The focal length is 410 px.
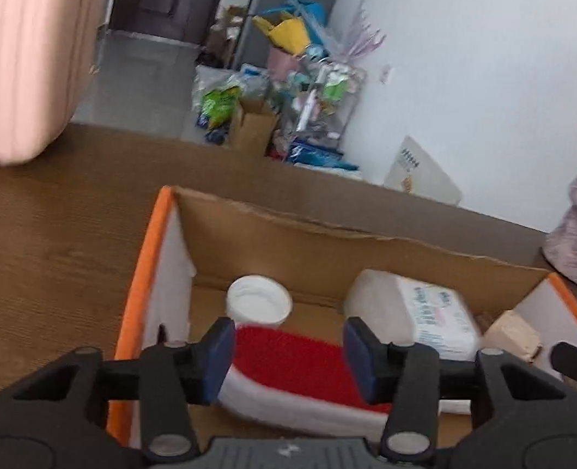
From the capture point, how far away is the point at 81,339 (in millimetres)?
202

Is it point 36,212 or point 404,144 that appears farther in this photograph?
point 404,144

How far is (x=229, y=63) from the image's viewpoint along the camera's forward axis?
9.777 ft

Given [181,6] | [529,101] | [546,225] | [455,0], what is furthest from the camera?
[181,6]

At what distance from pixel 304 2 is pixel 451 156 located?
1.606 metres

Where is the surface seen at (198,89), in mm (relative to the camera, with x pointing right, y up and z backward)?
(-570, 918, -2419)

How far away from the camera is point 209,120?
230.2cm

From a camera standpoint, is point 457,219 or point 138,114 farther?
point 138,114

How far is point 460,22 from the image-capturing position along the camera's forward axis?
3.920ft

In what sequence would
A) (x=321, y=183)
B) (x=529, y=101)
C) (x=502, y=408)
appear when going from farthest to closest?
(x=529, y=101) > (x=321, y=183) > (x=502, y=408)

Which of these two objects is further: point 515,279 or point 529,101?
point 529,101

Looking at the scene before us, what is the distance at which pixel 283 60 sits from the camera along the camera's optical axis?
2.276 meters

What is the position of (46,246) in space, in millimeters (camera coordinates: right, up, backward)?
(-167, -9, -245)

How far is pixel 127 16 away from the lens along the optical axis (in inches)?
147.51

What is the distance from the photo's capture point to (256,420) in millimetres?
181

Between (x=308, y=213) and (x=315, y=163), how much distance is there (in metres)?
1.440

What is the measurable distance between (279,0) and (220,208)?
262.4 cm

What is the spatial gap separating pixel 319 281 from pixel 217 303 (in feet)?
0.231

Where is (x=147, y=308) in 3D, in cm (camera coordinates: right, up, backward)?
(-5.7, -3.0, -15.6)

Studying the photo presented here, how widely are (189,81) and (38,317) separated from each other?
10.562ft

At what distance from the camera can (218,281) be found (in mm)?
267

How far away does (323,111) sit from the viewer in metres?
1.928

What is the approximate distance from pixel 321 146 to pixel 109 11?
10.905 feet
